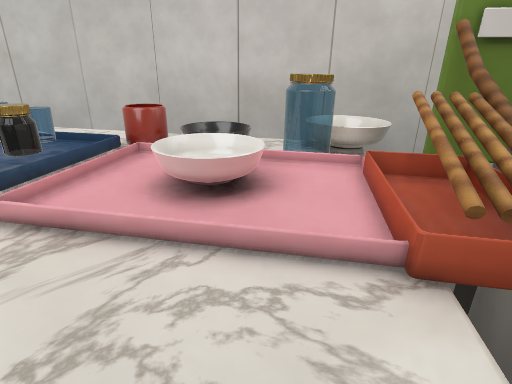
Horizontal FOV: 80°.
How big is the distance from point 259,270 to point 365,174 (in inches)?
12.94

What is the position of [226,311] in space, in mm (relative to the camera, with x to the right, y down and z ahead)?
(-24, 97, 246)

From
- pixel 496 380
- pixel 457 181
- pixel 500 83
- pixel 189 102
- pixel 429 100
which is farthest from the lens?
pixel 189 102

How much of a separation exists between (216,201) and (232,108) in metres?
0.714

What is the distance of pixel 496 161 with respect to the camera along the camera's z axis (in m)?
0.330

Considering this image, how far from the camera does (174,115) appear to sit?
1.128 metres

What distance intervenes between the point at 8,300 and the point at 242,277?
19.7cm

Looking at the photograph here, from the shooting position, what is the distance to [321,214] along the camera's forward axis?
15.82 inches

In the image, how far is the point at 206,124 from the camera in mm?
846

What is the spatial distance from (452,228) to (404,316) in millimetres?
188

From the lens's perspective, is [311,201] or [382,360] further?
[311,201]

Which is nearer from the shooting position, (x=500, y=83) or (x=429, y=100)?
(x=500, y=83)

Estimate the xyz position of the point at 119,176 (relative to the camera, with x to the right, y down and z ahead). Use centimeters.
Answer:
(-24.0, -2.7, 53.4)

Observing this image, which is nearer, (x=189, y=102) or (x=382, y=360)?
(x=382, y=360)

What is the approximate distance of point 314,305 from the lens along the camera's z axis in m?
0.254

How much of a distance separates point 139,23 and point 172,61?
0.527 ft

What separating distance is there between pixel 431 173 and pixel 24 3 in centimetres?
141.2

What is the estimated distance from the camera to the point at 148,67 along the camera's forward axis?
1082 mm

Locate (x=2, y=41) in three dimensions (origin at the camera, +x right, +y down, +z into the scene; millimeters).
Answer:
(-958, -569, 1147)

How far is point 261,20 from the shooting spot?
96.3 cm

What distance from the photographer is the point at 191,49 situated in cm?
103.3

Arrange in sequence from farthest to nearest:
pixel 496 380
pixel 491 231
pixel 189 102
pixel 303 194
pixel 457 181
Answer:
pixel 189 102 → pixel 303 194 → pixel 491 231 → pixel 457 181 → pixel 496 380

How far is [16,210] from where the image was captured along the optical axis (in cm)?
36.6
